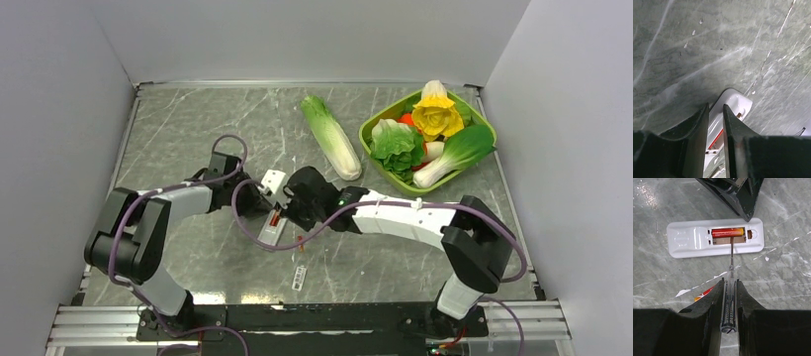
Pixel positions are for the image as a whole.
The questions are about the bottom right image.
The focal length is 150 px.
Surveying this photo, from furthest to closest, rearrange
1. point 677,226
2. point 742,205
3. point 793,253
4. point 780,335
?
point 793,253, point 677,226, point 742,205, point 780,335

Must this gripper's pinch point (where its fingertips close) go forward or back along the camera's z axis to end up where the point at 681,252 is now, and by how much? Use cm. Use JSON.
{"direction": "forward", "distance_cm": 5.2}

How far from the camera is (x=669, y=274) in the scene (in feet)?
0.735

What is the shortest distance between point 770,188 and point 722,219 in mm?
87

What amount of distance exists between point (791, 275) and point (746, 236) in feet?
0.325

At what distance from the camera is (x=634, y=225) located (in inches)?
8.43

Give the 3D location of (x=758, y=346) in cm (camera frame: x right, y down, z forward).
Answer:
(0.7, 1.6, 2.9)

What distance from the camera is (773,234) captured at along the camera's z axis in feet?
0.714

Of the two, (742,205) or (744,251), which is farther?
(744,251)

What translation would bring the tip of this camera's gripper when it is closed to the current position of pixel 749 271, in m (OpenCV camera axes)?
(0.035, -0.011, 0.076)

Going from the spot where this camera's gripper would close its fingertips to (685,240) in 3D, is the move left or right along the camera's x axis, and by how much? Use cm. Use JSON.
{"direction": "left", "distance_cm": 5.6}

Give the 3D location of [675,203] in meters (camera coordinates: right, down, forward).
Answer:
(-0.065, -0.090, 0.211)

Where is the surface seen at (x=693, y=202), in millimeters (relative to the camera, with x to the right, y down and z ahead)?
(-40, -93, 211)

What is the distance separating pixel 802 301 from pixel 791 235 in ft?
0.368

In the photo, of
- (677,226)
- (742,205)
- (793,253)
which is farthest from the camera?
(793,253)

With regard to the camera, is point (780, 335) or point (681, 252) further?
point (681, 252)

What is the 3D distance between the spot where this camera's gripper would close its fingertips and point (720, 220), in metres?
0.097

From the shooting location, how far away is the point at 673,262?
22.2 centimetres

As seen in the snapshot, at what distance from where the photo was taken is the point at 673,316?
38mm

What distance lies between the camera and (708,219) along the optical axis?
0.214 m

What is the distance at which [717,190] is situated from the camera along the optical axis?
159 mm

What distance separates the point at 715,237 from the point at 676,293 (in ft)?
0.342

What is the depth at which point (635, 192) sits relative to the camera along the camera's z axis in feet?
0.684

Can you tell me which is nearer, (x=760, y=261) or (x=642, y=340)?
(x=642, y=340)

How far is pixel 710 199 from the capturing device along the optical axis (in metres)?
0.210

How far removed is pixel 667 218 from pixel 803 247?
0.212m

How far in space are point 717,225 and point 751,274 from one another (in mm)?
90
